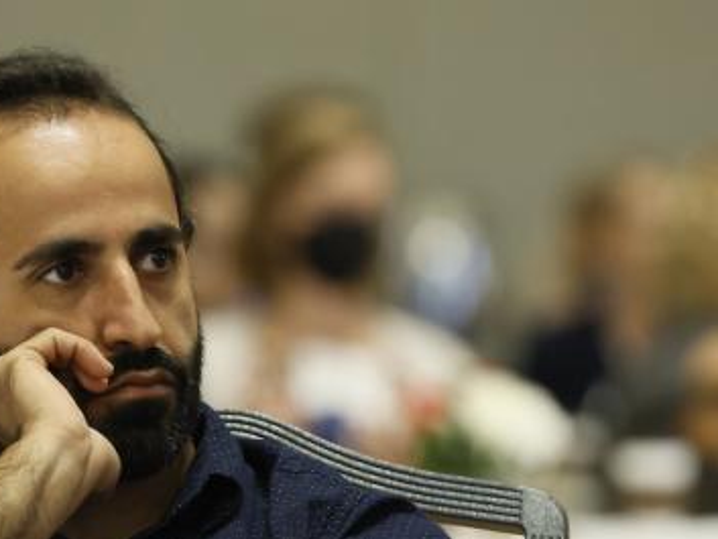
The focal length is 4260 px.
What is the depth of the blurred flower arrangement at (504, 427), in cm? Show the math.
Opposite edges: (463, 370), (559, 468)
Actual size ≈ 22.7 cm
Size in the image = √((559 - 463)² + (468 - 370)²) = 137 px
Depth = focal length × actual size / size in the image = 4260 × 22.7 / 137 = 705.9 cm
